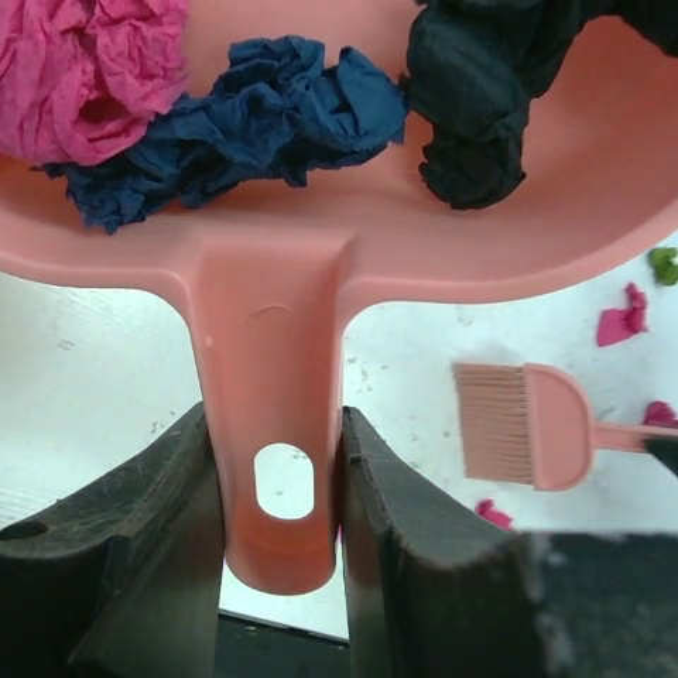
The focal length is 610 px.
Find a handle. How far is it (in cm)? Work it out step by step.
Position in the image: (262, 311)
Edge pixels: (205, 406), (340, 411)
Size in the image = √((340 − 205)² + (411 − 406)²) = 135 px
True size ≈ 2.4 cm
Distance from the camera = focal length × true size / size in the image = 610 × 2.4 / 135 = 10.8 cm
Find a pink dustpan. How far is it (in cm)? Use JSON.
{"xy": [269, 264], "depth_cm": 9.8}
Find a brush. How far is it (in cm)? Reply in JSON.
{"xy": [531, 431], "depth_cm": 52.3}
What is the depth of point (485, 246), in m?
0.099
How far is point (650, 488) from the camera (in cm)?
70.4
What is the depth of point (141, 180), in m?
0.098
